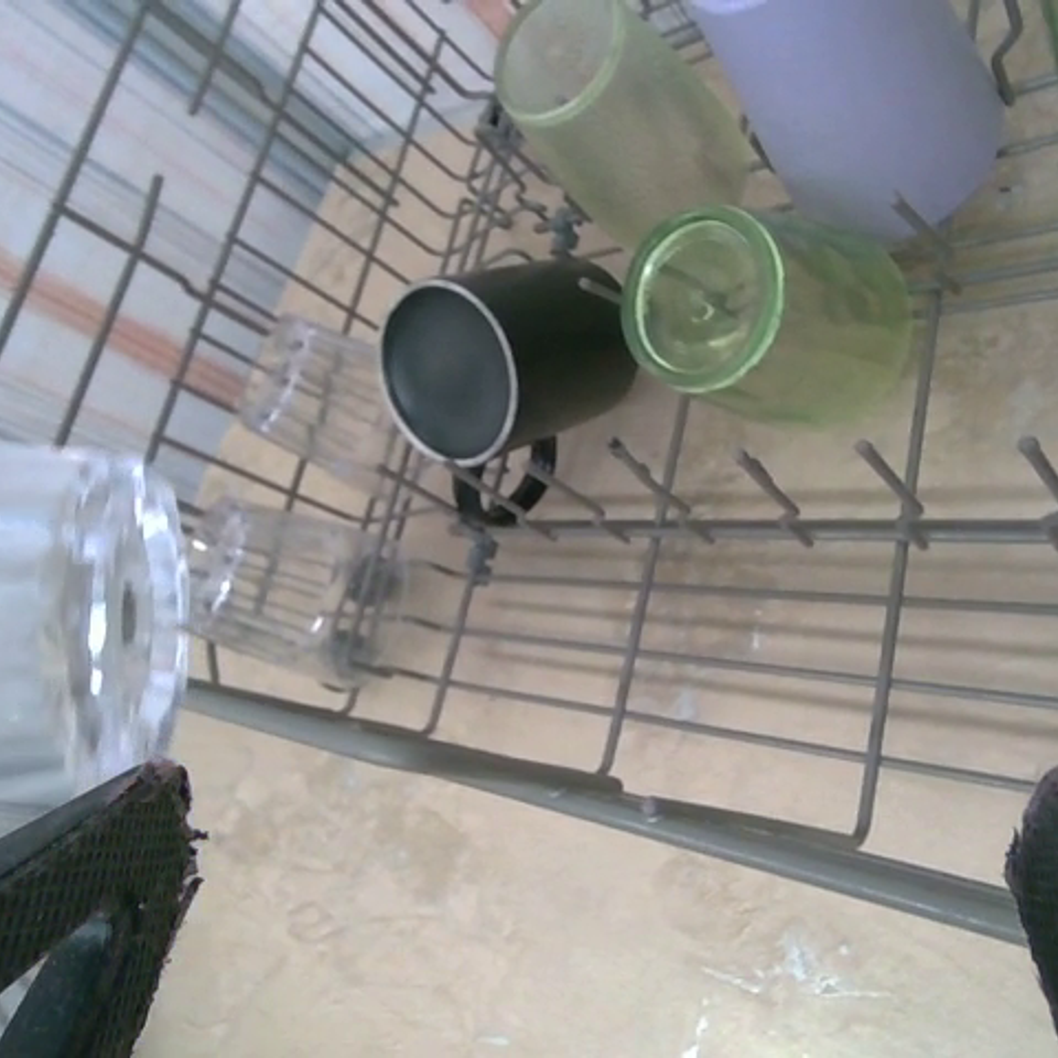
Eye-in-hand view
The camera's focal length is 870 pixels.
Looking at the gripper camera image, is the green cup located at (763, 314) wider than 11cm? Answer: nope
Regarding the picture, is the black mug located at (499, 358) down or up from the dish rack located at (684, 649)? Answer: up
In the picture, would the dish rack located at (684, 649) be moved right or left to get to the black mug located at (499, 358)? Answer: left
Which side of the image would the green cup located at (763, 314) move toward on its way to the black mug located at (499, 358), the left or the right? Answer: left
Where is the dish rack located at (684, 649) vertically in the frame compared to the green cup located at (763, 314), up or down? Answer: down
